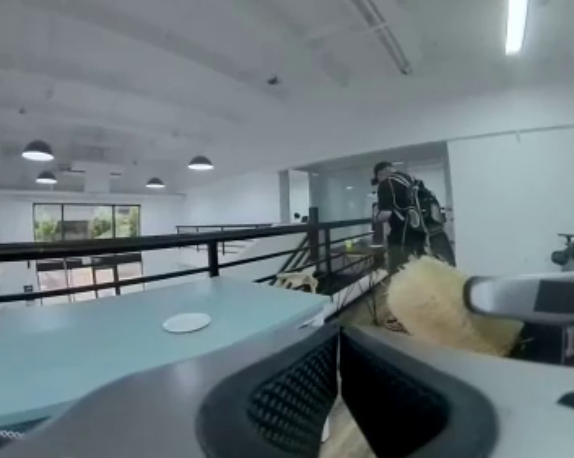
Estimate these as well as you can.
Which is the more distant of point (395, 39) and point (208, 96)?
Point (208, 96)
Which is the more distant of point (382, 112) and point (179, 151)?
Point (179, 151)
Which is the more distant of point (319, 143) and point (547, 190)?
Point (319, 143)
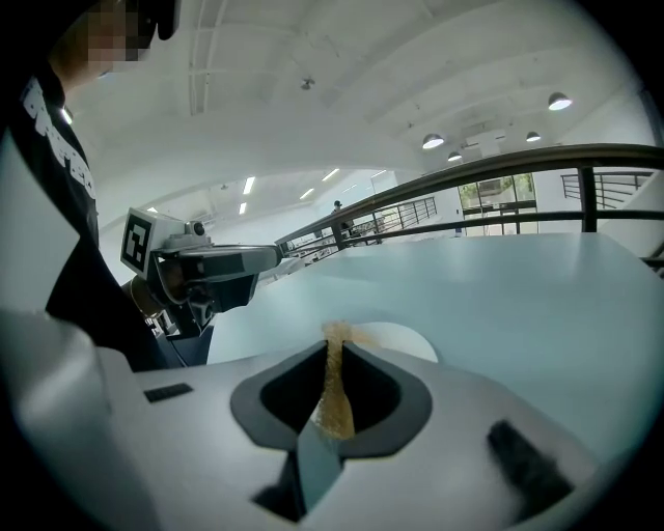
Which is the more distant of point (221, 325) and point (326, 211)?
Point (326, 211)
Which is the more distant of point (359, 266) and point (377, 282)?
Point (359, 266)
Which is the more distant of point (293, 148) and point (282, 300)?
Point (293, 148)
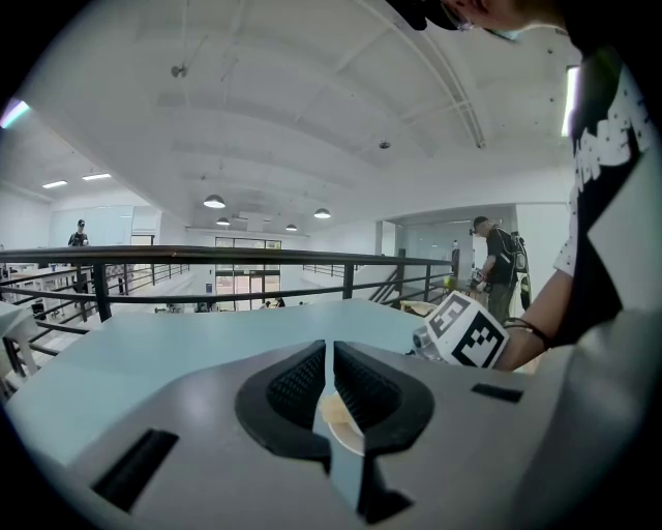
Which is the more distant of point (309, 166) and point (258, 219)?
Point (258, 219)
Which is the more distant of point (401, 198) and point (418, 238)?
Point (418, 238)
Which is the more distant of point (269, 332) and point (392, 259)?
Point (392, 259)
